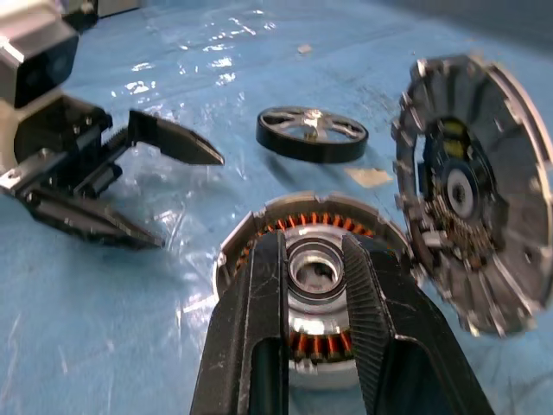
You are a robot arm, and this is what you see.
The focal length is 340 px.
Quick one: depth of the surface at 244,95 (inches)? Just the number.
13.7

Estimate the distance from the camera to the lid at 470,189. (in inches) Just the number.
4.3

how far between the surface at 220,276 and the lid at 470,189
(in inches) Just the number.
4.2

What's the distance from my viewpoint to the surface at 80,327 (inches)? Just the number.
7.1

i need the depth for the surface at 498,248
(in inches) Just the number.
3.9

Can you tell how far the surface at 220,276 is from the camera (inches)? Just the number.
6.2

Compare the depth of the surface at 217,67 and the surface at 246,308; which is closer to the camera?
surface at 246,308

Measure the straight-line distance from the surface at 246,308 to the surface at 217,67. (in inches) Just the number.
15.6

